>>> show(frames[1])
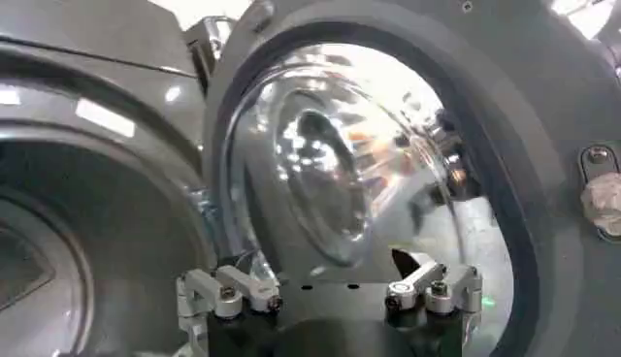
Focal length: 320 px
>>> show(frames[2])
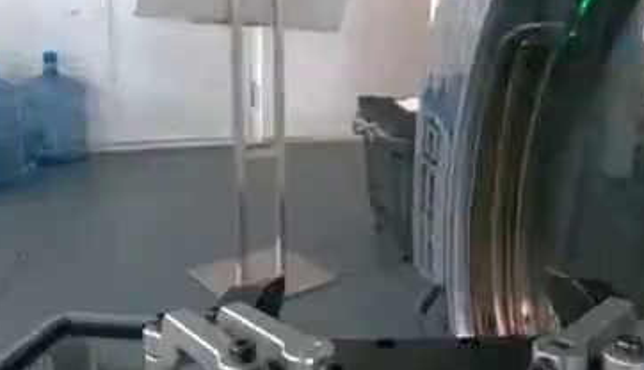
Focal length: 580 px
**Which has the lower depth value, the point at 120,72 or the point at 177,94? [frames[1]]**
The point at 120,72

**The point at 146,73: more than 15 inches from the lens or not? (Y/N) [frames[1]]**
Y

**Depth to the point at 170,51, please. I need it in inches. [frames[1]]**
23.4 inches

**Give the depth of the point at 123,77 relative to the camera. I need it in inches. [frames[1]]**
19.0 inches

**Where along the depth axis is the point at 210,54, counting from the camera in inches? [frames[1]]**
26.9 inches

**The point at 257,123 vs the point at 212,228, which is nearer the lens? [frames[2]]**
The point at 212,228

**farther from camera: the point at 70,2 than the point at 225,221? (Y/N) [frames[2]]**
Y

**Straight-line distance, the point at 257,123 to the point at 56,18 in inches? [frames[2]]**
44.7 inches

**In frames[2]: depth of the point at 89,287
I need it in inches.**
64.2 inches

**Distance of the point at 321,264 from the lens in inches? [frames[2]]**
65.7 inches

